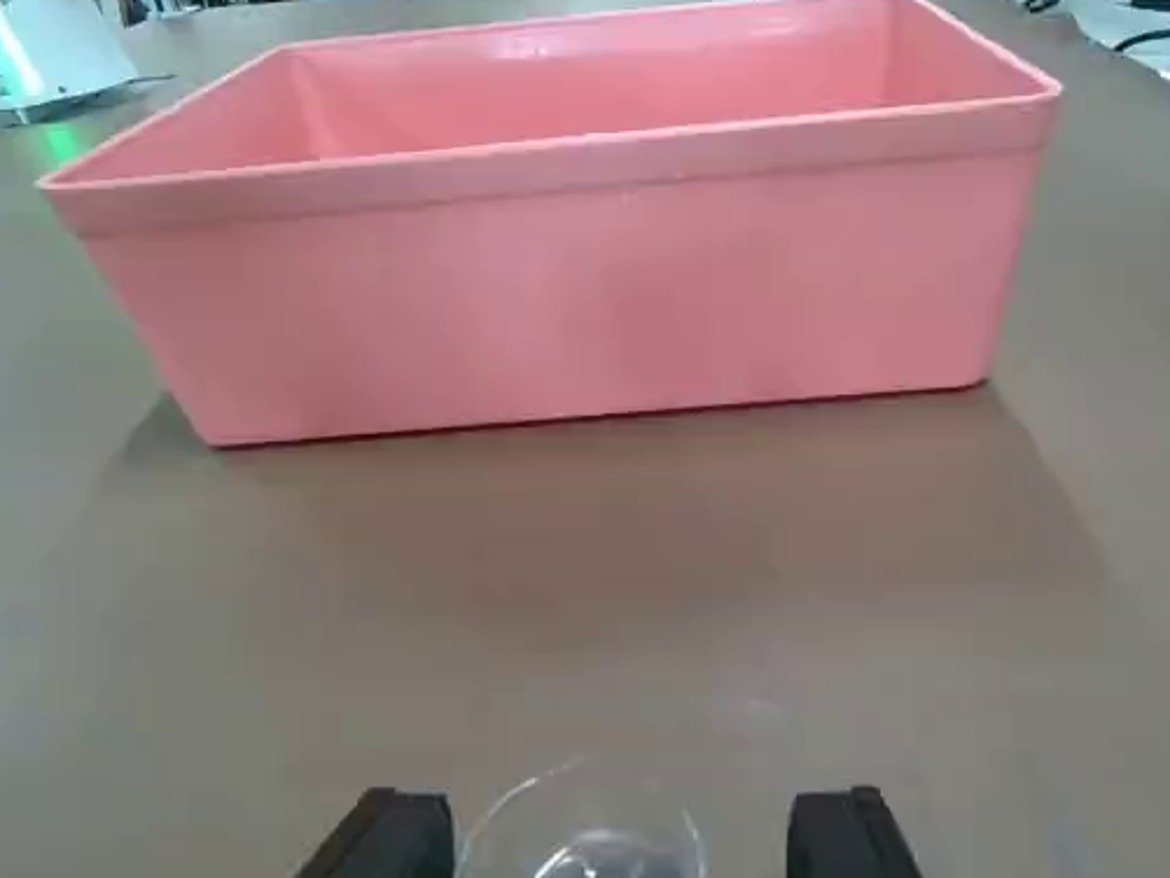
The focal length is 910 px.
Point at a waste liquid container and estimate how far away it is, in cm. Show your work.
Pixel: (561, 246)
Edges: (90, 254), (1036, 178)
Size in the image = sqrt((1036 - 90)^2 + (254 - 178)^2) = 949 px
Physical size ≈ 30.1 cm
Distance from the camera = focal length * physical size / size in the image = 910 * 30.1 / 949 = 28.9 cm
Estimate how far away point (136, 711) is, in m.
0.240
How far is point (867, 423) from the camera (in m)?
0.322
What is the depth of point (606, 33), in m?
0.457
